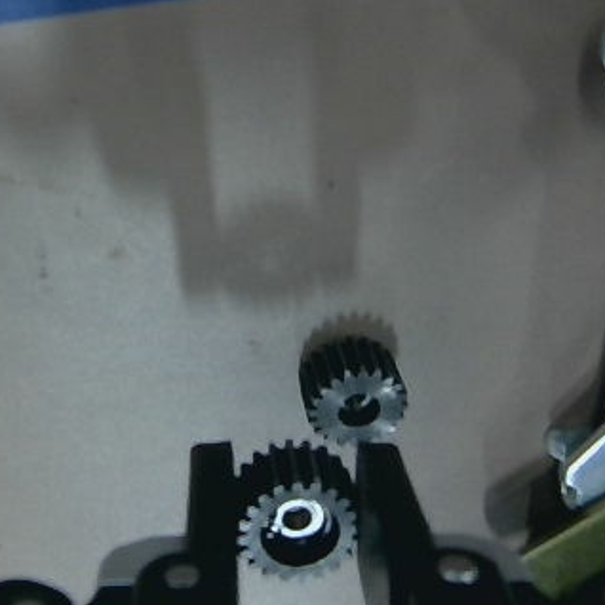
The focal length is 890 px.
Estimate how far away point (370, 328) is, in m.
0.195
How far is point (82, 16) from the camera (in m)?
0.150
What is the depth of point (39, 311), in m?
0.183
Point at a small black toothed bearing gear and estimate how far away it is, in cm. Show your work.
Position in the image: (299, 522)
Edges: (296, 444), (296, 575)
Span in pixels = 575 - 444 = 131 px
True span ≈ 2.3 cm
Distance from the camera = focal length * true span / span in pixels = 890 * 2.3 / 131 = 15.6 cm
